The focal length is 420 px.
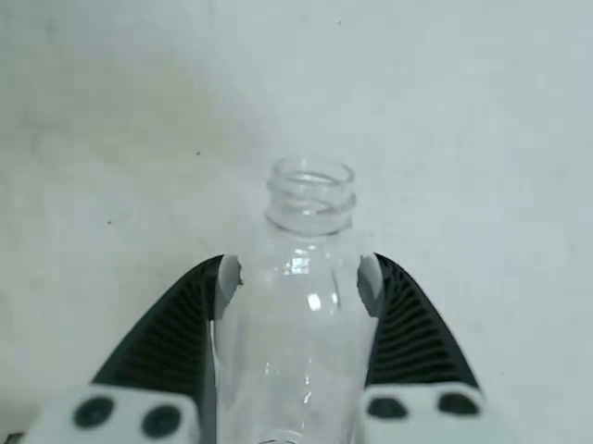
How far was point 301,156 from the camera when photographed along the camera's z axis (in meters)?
0.176

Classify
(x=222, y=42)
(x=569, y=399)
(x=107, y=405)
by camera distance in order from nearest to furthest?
(x=107, y=405) < (x=222, y=42) < (x=569, y=399)

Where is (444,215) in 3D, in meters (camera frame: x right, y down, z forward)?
(0.065, -0.003, 0.192)

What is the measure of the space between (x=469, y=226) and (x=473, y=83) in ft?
0.205

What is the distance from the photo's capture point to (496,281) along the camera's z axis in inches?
7.93

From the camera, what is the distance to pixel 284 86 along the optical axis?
171mm

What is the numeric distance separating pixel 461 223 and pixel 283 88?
101 millimetres

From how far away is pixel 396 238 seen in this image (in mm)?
194

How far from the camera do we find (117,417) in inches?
2.75

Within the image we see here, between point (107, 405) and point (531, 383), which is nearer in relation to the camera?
point (107, 405)

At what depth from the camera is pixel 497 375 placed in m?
0.219

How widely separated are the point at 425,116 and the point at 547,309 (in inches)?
4.55

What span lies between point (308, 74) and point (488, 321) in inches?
5.78

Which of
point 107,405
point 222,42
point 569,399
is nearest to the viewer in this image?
point 107,405

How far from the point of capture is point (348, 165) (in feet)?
0.589

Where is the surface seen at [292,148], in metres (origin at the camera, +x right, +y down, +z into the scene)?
(-0.005, -0.031, 0.176)

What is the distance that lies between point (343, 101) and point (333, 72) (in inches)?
0.47

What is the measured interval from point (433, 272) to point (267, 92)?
4.42 inches

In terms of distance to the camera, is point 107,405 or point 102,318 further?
point 102,318

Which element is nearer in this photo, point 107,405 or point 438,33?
point 107,405

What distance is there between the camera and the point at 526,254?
19.8 cm

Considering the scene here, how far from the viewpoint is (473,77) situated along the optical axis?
17.4 cm

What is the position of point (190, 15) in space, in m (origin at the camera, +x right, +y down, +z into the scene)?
(-0.042, -0.078, 0.158)
